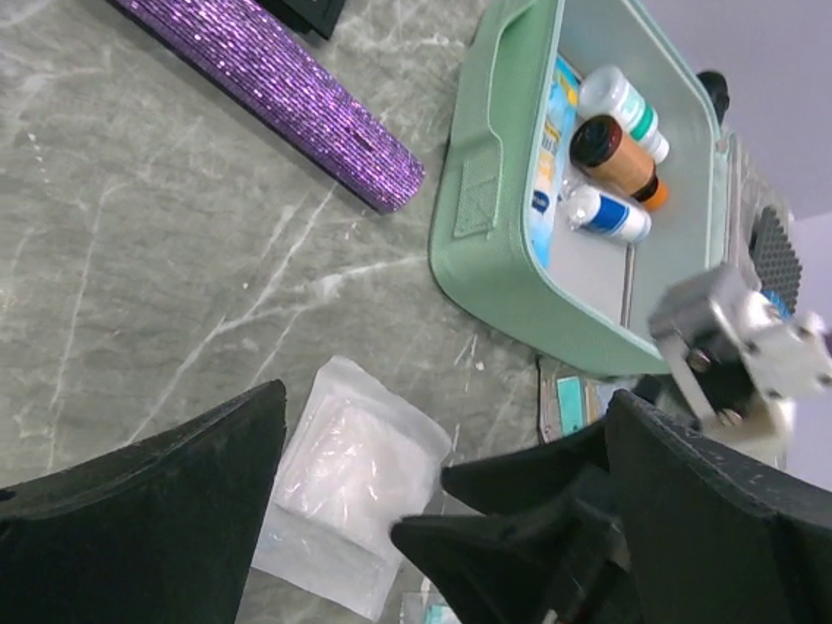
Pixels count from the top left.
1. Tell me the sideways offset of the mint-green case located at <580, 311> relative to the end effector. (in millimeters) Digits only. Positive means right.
+70
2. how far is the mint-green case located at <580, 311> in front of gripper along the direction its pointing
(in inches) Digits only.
5.5
